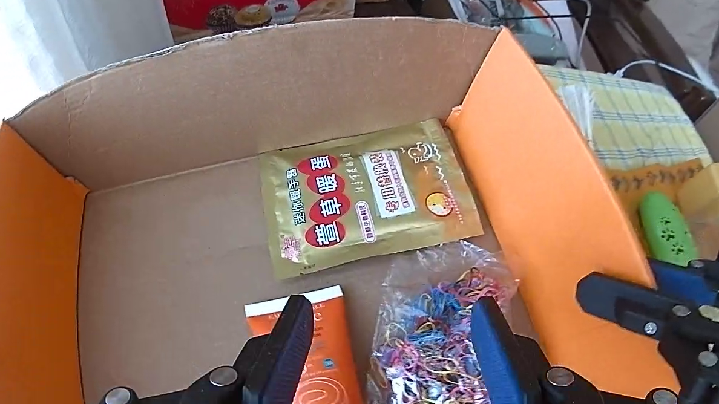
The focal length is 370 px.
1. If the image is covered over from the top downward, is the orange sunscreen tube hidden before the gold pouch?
no
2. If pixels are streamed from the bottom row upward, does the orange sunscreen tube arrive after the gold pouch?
no
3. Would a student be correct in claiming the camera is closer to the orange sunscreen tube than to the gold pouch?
yes
